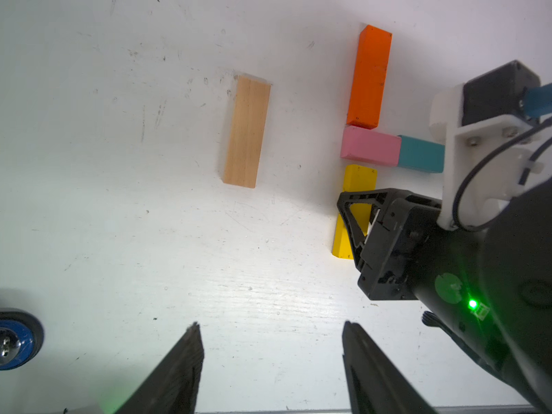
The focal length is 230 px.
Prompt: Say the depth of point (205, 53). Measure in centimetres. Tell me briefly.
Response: Point (205, 53) lies at roughly 20 cm from the camera.

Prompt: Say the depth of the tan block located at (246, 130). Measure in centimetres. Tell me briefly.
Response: The tan block located at (246, 130) lies at roughly 21 cm from the camera.

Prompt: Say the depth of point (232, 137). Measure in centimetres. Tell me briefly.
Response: Point (232, 137) lies at roughly 20 cm from the camera.

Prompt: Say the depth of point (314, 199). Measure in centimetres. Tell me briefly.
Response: Point (314, 199) lies at roughly 23 cm from the camera.

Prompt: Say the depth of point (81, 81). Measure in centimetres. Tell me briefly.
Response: Point (81, 81) lies at roughly 18 cm from the camera.

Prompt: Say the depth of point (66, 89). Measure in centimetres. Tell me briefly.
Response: Point (66, 89) lies at roughly 18 cm from the camera.

